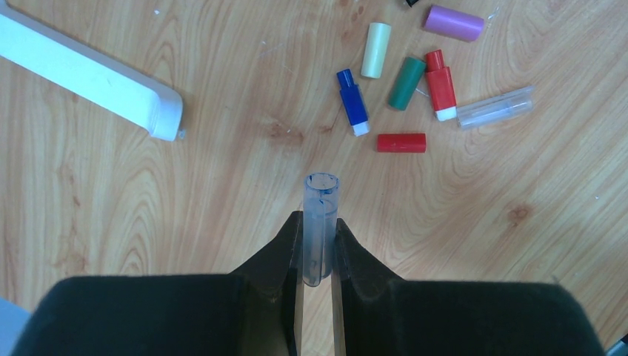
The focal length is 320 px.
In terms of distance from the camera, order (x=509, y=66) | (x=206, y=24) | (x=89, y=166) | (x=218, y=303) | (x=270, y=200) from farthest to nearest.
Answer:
(x=89, y=166) > (x=270, y=200) > (x=206, y=24) > (x=509, y=66) > (x=218, y=303)

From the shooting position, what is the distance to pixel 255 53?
0.211 m

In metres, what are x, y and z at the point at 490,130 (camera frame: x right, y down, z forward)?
(0.107, -0.032, 0.198)

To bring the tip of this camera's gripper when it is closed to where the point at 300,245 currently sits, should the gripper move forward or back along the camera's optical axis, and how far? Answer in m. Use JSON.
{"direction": "back", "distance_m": 0.043}

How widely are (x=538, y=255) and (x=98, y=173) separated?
350mm

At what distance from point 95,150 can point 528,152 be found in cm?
32.4

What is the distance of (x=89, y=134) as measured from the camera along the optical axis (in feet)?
0.852

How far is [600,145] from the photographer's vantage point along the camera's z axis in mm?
189

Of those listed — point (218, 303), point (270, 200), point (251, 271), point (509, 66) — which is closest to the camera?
point (218, 303)

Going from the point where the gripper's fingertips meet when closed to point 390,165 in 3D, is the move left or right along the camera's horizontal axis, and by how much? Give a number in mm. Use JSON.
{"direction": "right", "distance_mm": 49}

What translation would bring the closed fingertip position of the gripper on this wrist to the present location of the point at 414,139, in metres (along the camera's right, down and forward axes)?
(0.061, -0.045, 0.052)

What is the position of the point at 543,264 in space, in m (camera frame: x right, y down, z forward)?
(0.156, 0.058, 0.221)

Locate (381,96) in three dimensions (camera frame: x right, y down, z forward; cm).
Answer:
(3.9, -5.4, 20.4)

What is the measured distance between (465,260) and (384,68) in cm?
14.7

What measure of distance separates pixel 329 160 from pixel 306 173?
0.067ft

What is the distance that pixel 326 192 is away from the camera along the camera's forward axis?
0.324ft

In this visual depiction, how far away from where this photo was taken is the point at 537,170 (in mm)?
201

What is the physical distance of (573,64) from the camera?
178mm

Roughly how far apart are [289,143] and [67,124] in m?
0.191

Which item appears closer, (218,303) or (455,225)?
(218,303)

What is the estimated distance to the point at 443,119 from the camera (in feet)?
0.629

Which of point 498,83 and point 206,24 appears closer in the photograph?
point 498,83

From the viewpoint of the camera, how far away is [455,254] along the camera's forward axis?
23.1 centimetres

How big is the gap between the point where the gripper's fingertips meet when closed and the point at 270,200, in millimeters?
104

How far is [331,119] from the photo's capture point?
21.6cm

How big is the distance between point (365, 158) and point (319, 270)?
119 millimetres

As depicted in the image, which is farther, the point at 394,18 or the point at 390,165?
the point at 390,165
